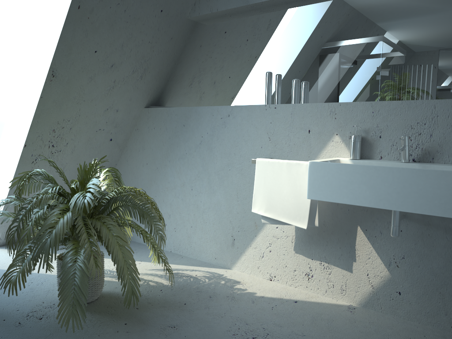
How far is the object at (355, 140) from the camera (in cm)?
226.9
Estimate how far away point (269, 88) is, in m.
2.691
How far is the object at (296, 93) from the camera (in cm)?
258.7
